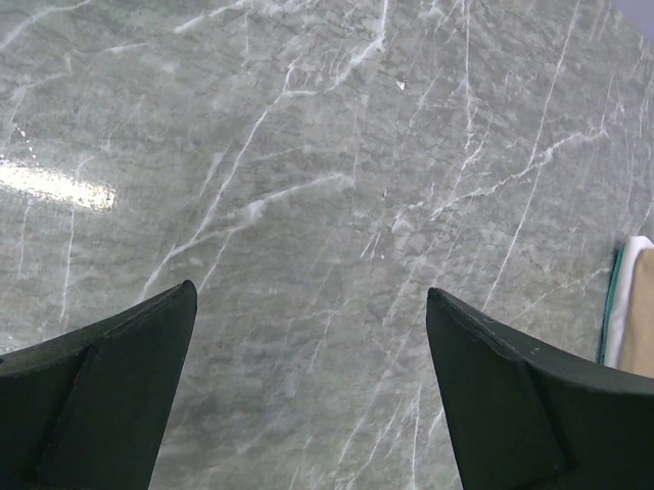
Estimate, in the real 3D scene, the distance from pixel column 283, row 112 to pixel column 506, row 281. A rough figure will do.
approximately 30 cm
Between pixel column 601, row 272 and pixel column 487, row 114, what's closest to the camera?
pixel column 487, row 114
Checking: how far is pixel column 283, row 112 from my camera right now? A rough figure will do.
approximately 30 cm
Tell me how far it is between pixel column 584, row 41 and pixel column 487, row 114. A rough figure will do.
approximately 24 cm
what depth is pixel column 506, row 281 at
A rough figure will do.
approximately 43 cm
Which of pixel column 300, row 376 and pixel column 584, row 41 is the camera farther from?
pixel column 584, row 41
What distance is pixel column 343, row 203 from the camera at? A rough figure will do.
approximately 33 cm
